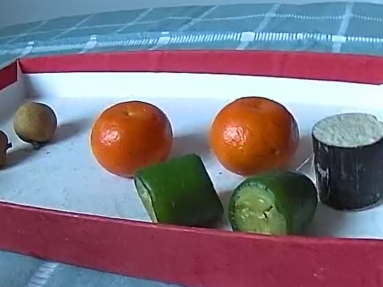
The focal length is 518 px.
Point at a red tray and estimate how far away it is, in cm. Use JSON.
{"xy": [146, 252], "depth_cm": 19.1}
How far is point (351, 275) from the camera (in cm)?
17.2
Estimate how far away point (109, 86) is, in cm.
36.9
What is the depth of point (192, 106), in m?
0.34
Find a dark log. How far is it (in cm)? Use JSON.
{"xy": [349, 160], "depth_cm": 22.0}
